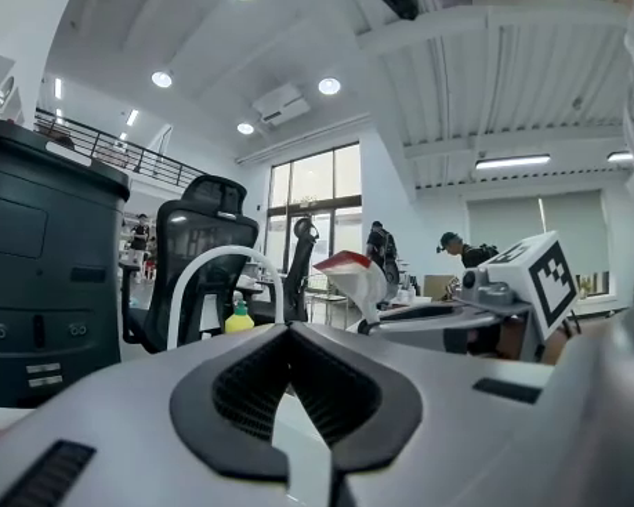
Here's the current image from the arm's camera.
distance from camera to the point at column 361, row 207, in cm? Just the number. 481.4
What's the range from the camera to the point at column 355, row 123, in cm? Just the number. 449.3
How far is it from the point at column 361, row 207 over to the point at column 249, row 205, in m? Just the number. 3.607
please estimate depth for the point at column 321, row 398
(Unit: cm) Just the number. 8.8
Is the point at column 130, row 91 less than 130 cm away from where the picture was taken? nope
